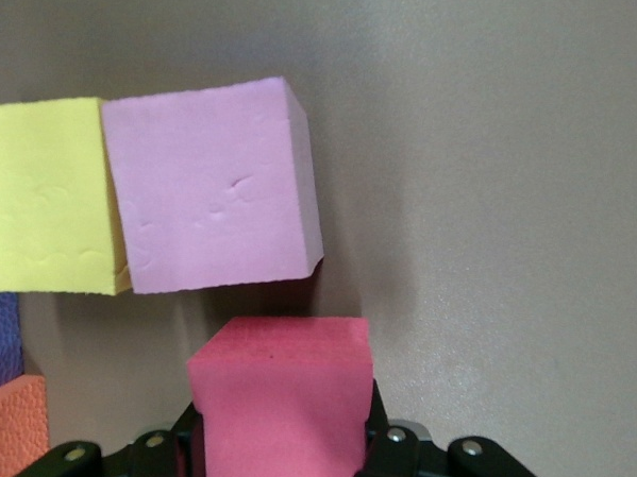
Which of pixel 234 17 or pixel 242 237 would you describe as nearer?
pixel 242 237

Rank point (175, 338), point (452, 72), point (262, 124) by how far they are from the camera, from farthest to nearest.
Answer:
point (175, 338)
point (452, 72)
point (262, 124)

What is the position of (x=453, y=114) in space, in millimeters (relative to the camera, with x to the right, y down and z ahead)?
(58, -54, 178)

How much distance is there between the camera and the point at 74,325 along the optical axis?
20.4cm

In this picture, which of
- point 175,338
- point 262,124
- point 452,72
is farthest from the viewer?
point 175,338

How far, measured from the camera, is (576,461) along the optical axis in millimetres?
187

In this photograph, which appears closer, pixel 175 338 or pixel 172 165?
pixel 172 165

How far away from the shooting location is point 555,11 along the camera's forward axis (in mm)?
171

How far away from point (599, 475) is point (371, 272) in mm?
141

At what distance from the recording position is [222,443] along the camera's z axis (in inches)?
5.16

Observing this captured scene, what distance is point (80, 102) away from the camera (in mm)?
129

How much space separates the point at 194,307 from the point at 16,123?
10.3 centimetres

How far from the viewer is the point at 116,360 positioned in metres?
0.203

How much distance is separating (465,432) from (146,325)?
0.528ft

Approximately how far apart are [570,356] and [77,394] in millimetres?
240

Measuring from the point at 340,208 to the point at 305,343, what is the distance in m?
0.068

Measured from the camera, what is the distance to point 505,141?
17.7cm

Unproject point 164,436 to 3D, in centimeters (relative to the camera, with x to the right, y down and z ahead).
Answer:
(-4.3, 5.5, 11.3)

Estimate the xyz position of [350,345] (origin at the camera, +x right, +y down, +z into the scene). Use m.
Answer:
(0.011, 0.037, 0.140)

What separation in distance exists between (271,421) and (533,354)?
0.125 metres

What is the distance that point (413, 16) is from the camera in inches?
6.93

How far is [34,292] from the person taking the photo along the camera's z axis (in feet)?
0.670

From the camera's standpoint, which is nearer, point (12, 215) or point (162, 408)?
point (12, 215)
